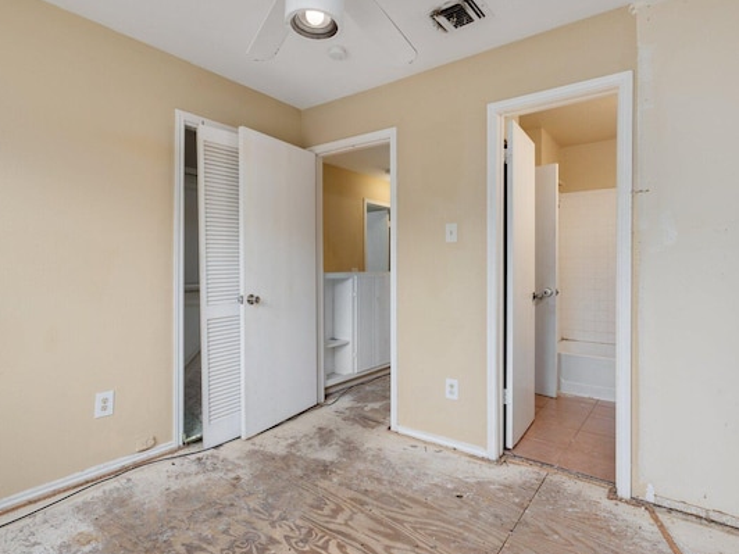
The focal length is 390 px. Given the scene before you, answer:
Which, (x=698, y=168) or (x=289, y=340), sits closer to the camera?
(x=698, y=168)

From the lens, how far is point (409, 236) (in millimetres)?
2525

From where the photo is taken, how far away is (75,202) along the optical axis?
6.29 ft

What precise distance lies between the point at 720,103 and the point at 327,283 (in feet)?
9.59

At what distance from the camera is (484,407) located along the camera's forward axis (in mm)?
2274

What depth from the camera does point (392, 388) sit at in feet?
8.59

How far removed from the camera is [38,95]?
1.79 metres

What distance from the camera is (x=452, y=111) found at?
234 cm

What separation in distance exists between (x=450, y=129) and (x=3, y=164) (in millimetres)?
2253

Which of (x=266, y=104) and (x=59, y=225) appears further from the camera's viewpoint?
(x=266, y=104)

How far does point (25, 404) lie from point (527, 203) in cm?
291

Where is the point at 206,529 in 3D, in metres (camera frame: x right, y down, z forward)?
(-0.69, 1.06, 1.64)

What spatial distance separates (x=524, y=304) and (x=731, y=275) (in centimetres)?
101

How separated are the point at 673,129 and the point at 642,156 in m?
0.15

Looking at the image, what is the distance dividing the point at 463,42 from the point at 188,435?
2.84m

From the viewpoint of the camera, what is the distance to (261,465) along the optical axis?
2.17 metres

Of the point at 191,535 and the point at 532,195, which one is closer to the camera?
the point at 191,535

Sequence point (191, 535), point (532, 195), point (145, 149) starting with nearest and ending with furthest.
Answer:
point (191, 535) → point (145, 149) → point (532, 195)

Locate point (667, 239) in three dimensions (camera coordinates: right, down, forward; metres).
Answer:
(1.34, -0.17, 1.75)

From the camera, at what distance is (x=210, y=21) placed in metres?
1.94

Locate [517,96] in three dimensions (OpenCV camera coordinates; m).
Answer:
(0.82, -1.00, 2.13)

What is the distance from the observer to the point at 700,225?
1.68m

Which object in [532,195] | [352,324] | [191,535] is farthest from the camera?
[352,324]
